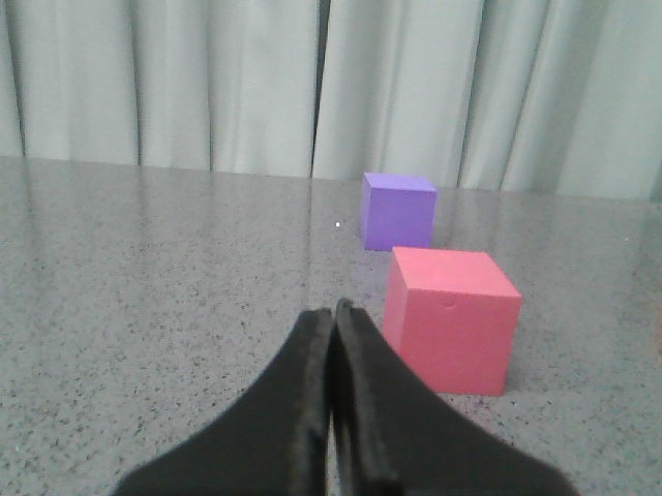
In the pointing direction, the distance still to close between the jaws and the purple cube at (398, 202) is 0.344 metres.
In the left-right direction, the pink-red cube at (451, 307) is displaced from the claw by 0.065 metres right.
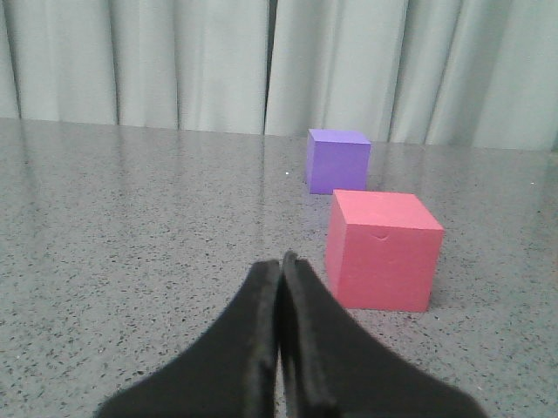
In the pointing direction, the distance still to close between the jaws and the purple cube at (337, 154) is 0.346 metres.
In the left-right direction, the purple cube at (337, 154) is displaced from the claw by 0.067 metres right.
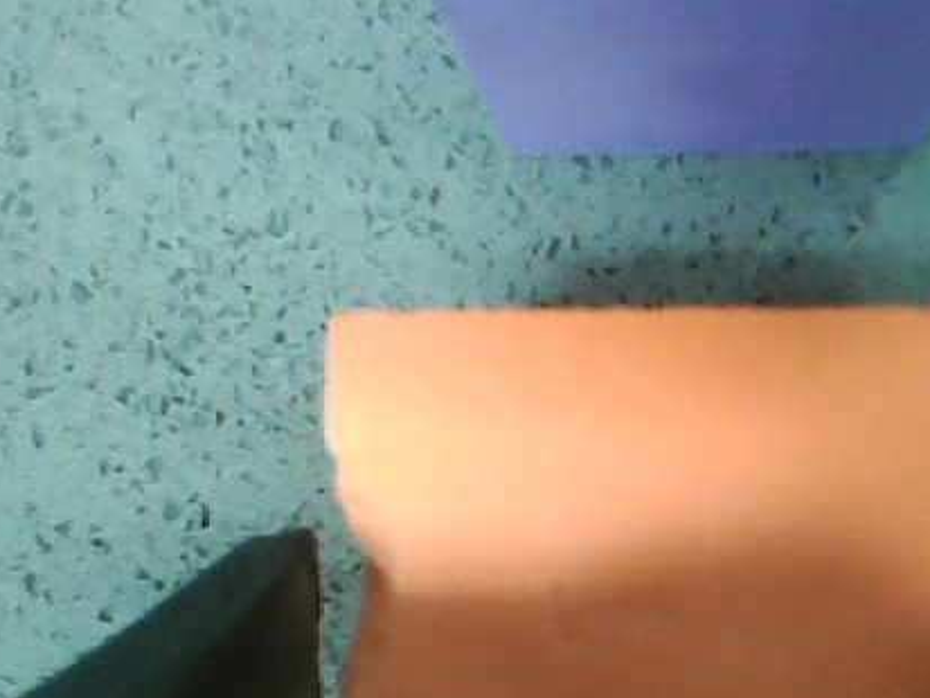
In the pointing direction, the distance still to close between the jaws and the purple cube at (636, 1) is 0.018 metres.
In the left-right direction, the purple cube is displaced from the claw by 0.003 metres right.
